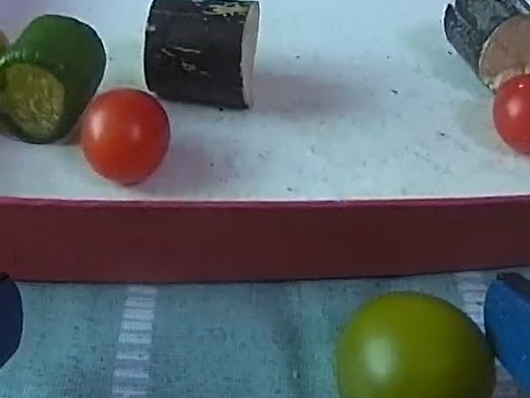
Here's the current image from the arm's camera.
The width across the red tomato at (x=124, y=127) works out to 26 millimetres.
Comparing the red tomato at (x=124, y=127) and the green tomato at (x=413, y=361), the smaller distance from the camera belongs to the green tomato.
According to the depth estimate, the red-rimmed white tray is 226 millimetres from the camera.
